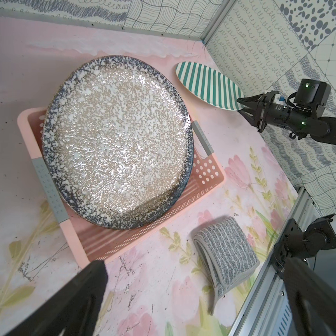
Q1. What's the remaining forward stroke to the folded grey cloth located at (227, 253) (centimeters)? Tell me briefly.
A1. Estimated 20.5 centimetres.

Q2. fingertips to the speckled plate located at (116, 139) under 60 centimetres? Write 1 for yes and 0 for no.
A2. 1

Q3. By how much, and which way, is the folded grey cloth located at (227, 253) off to the side of the gripper (centimeters)? Answer in a sentence.
A3. That's 6.6 centimetres to the right.

